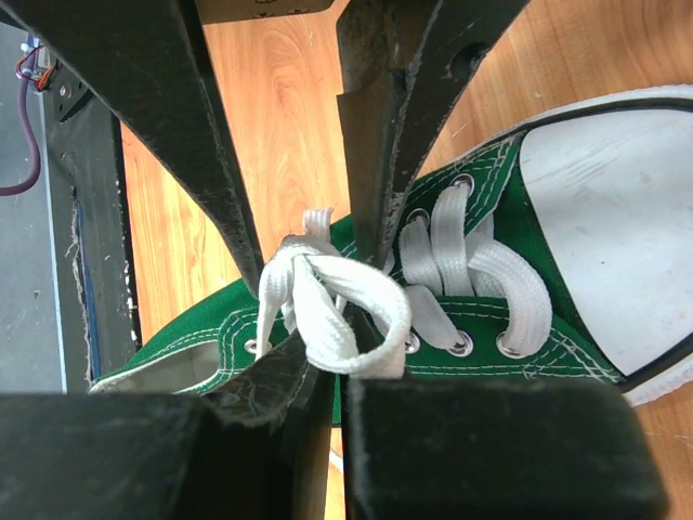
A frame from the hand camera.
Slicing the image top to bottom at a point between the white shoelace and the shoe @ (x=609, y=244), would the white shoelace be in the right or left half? Left
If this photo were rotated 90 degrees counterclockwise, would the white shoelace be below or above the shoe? Below
